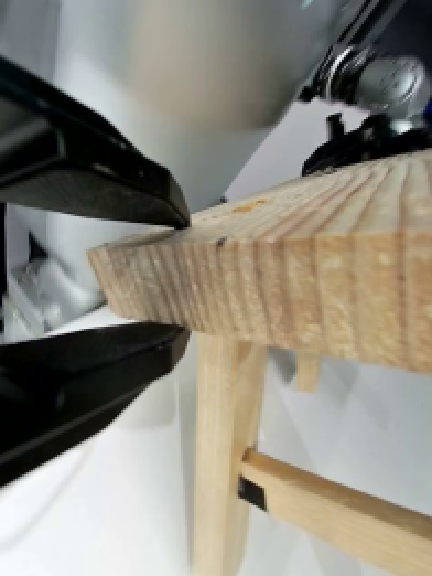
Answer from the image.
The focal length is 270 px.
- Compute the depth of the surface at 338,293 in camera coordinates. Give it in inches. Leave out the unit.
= 2.5
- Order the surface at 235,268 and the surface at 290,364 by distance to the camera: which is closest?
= surface at 235,268
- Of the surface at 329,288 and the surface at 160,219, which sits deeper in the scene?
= surface at 160,219
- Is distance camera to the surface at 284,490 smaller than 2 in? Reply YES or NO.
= NO
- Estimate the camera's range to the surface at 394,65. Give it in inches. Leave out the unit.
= 11.0
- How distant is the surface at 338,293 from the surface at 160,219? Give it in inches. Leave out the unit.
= 2.3
